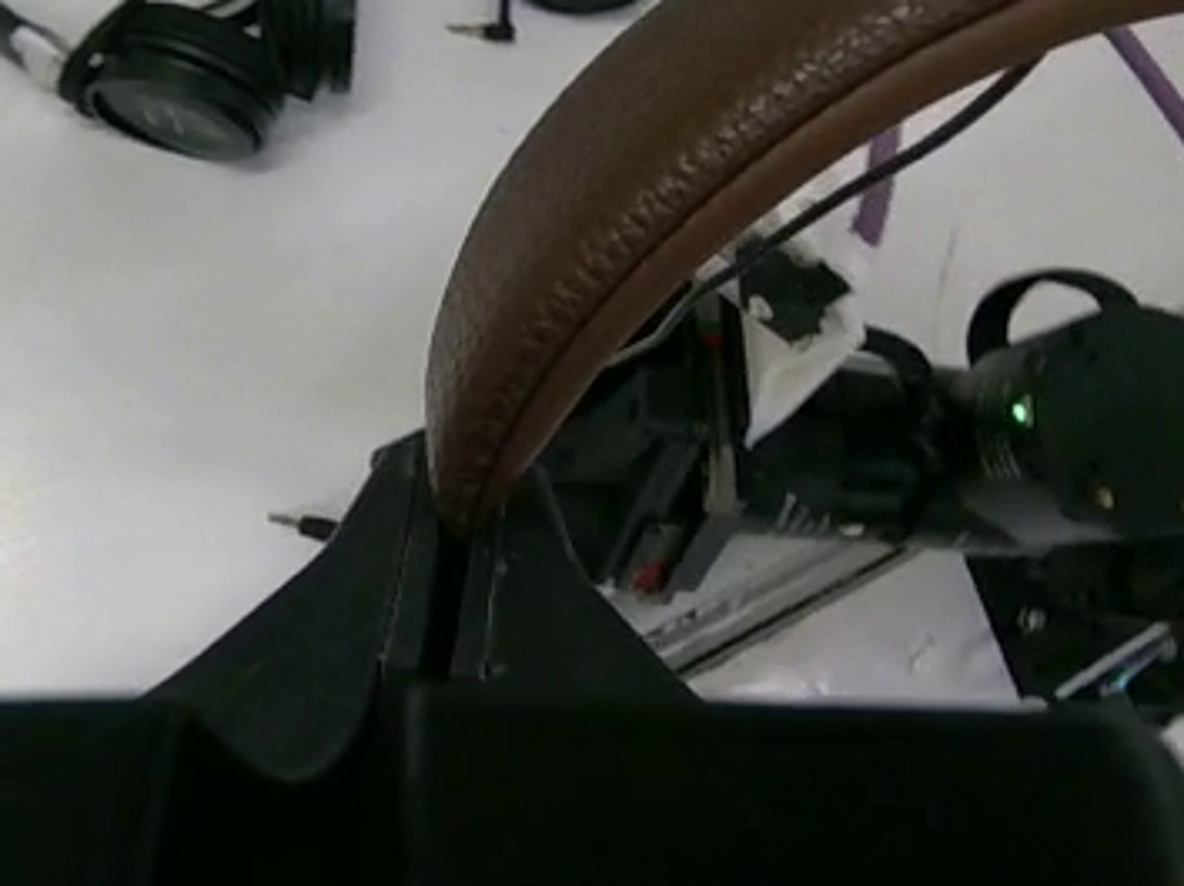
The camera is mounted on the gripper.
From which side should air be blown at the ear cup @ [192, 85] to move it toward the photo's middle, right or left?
left

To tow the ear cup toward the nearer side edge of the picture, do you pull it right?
no

